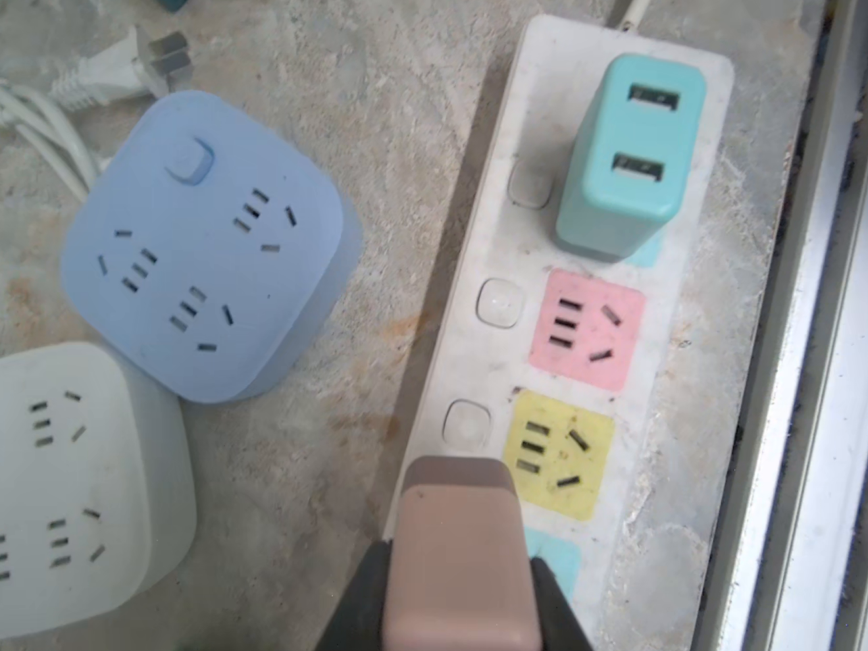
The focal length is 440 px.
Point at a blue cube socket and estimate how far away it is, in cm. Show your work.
Position in the image: (214, 235)
Endpoints: (134, 362), (286, 143)
Span in the image = sqrt((286 - 134)^2 + (362 - 143)^2) = 267 px
Physical span: about 9.7 cm
Distance = focal length * physical span / span in the image = 440 * 9.7 / 267 = 16.0 cm
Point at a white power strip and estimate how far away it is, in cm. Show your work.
Position in the image: (530, 416)
Endpoints: (452, 289), (667, 346)
Span in the image = sqrt((667 - 452)^2 + (346 - 289)^2) = 222 px
Physical span: about 7.7 cm
Distance = focal length * physical span / span in the image = 440 * 7.7 / 222 = 15.3 cm
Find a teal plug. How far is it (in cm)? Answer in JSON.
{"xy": [640, 126], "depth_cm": 11.2}
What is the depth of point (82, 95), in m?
0.191
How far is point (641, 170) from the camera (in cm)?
11.4
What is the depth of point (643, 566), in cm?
17.6
